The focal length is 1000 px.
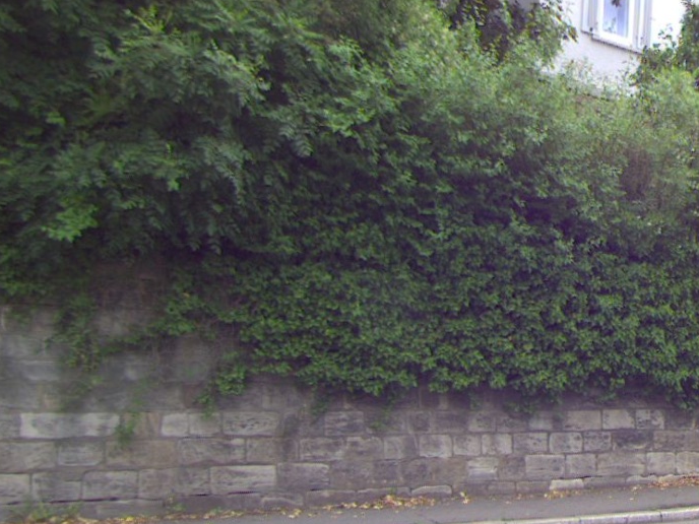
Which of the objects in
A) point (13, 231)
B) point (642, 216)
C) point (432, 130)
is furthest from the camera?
point (642, 216)

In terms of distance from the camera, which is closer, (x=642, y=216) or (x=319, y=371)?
(x=319, y=371)

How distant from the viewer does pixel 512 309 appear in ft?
38.6

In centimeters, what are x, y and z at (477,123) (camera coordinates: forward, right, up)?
(1115, 141, 147)

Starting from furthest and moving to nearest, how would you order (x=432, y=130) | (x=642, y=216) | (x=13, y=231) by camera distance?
(x=642, y=216)
(x=432, y=130)
(x=13, y=231)

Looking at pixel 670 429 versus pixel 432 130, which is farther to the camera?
pixel 670 429

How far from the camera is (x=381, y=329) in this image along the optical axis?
1125cm

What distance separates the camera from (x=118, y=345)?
1075 centimetres

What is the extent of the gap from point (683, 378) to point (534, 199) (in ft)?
10.9

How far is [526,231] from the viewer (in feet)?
38.2

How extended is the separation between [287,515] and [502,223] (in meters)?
3.97

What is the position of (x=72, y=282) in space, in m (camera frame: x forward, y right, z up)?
(10.54, -2.57, -0.22)

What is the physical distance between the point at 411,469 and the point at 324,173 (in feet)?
10.9

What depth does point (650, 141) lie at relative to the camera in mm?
11921

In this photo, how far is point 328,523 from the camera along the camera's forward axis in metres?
9.89

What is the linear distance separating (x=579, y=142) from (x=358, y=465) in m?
4.52

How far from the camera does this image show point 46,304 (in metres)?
10.6

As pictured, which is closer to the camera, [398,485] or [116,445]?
[116,445]

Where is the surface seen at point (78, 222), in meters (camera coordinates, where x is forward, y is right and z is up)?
(9.71, -2.30, 0.31)

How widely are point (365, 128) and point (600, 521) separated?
4.73 meters

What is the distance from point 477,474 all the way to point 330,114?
173 inches

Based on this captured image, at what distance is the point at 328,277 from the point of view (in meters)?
11.1

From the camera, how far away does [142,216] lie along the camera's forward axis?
33.0 feet
